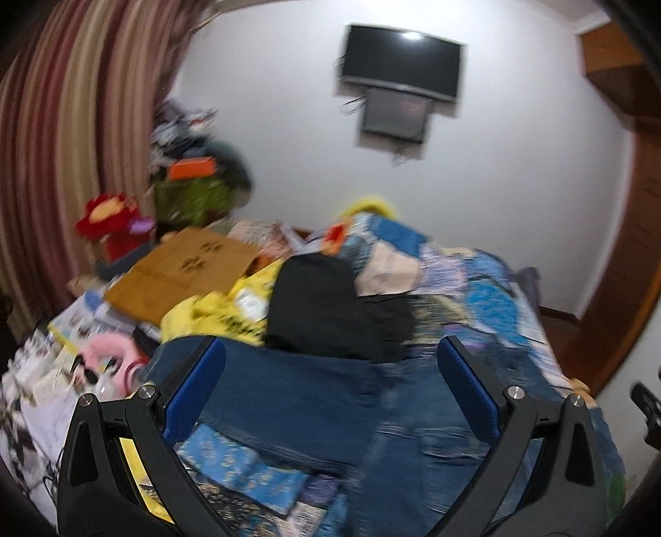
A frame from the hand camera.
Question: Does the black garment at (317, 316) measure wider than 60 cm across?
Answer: No.

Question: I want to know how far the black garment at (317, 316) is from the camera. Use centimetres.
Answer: 42.0 cm.

